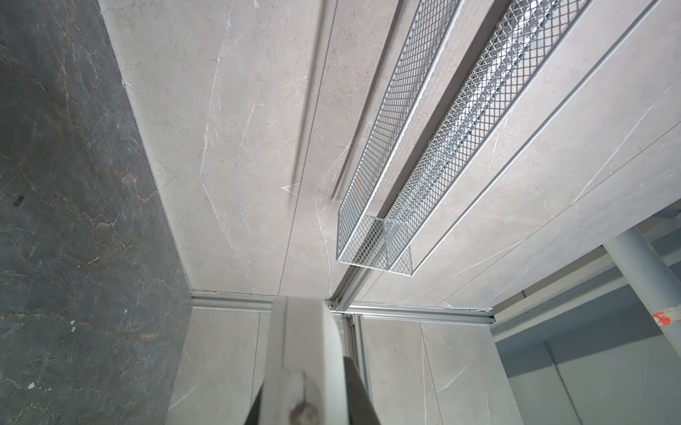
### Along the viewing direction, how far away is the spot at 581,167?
20 inches

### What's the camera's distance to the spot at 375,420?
3 inches

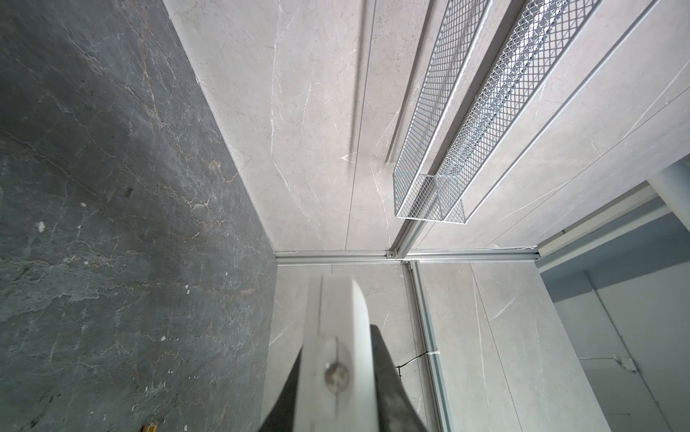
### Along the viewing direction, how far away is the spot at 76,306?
6 inches

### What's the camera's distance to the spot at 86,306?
7 inches

